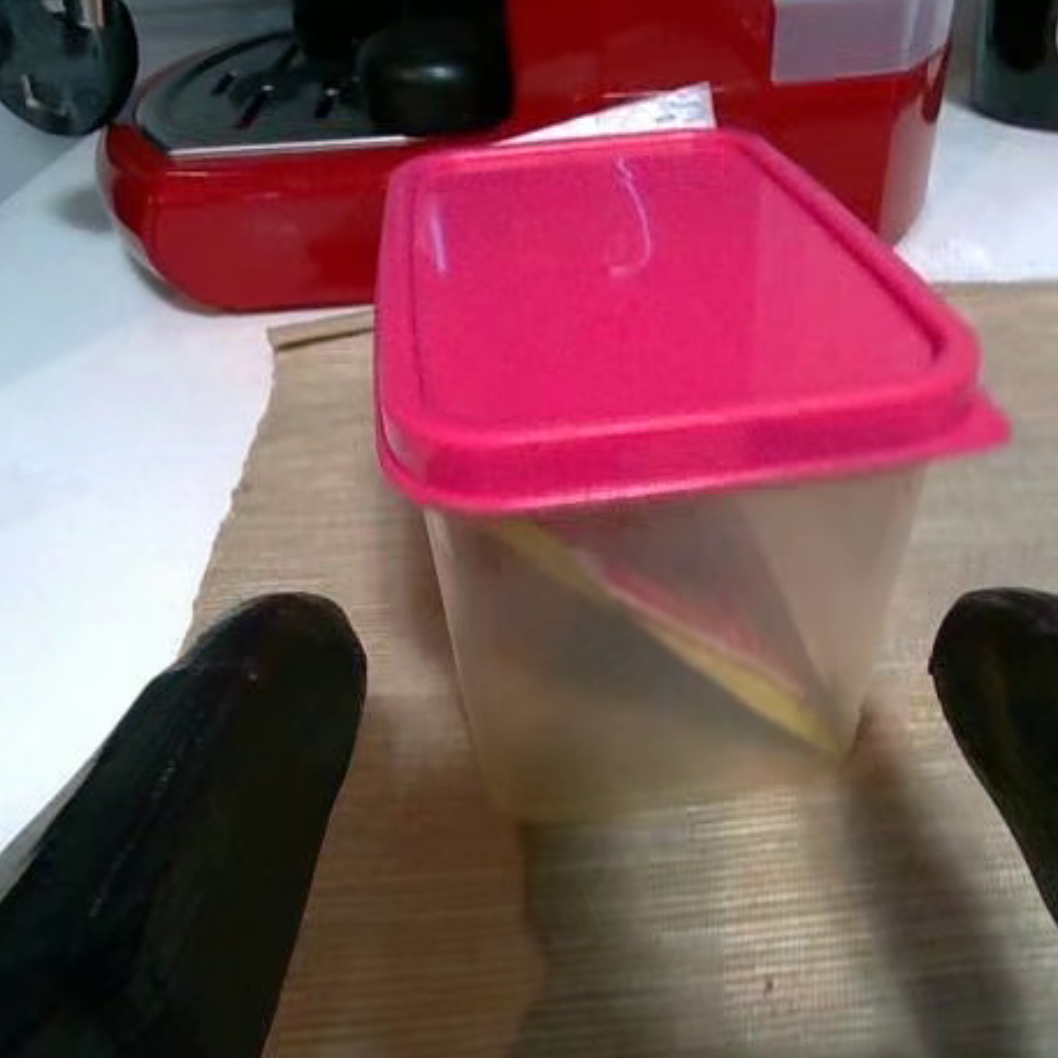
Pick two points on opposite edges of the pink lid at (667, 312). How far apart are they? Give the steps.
Actual size ~ 6.4 cm
Endpoints: (376, 342), (926, 287)
Apparent size = sqrt((926 - 376)**2 + (342 - 287)**2) = 553 px
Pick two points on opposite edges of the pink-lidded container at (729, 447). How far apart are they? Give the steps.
Actual size ~ 6.0 cm
Endpoints: (417, 503), (990, 401)
Apparent size = sqrt((990 - 417)**2 + (503 - 401)**2) = 582 px
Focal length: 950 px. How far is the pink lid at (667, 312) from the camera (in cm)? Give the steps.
Depth = focal length * actual size / apparent size = 950 * 6.4 / 553 = 11.0 cm
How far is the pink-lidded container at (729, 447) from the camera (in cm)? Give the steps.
Depth = focal length * actual size / apparent size = 950 * 6.0 / 582 = 9.8 cm
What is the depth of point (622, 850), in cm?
12.3
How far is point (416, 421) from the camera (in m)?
0.091
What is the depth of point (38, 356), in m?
0.255
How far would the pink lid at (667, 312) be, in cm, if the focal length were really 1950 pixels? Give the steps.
Depth = focal length * actual size / apparent size = 1950 * 6.4 / 553 = 22.6 cm
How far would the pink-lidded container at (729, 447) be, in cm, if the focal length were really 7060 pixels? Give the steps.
Depth = focal length * actual size / apparent size = 7060 * 6.0 / 582 = 72.8 cm
